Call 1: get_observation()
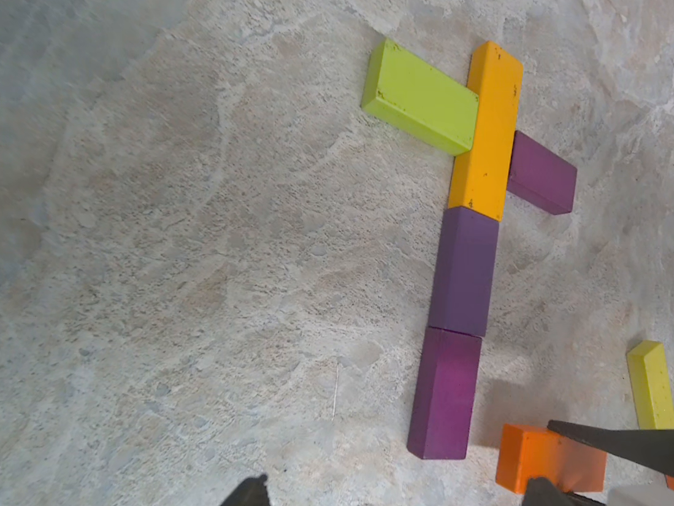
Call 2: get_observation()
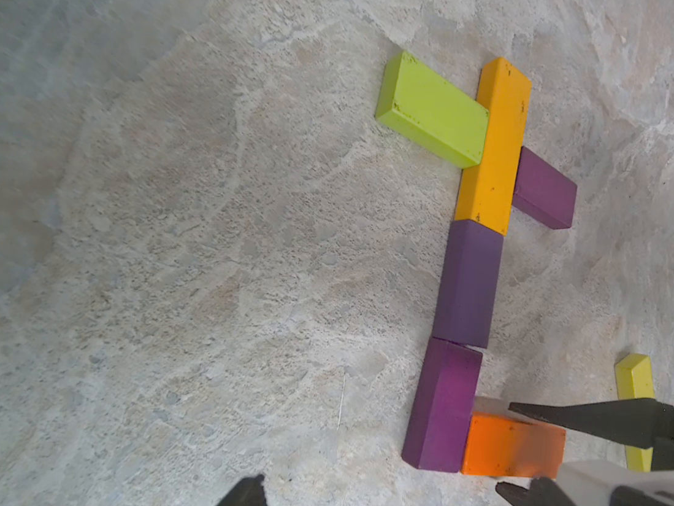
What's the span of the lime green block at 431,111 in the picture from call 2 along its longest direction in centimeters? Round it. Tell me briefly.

About 6 centimetres.

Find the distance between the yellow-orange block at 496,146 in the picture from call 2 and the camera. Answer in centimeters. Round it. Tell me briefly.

23 centimetres or so.

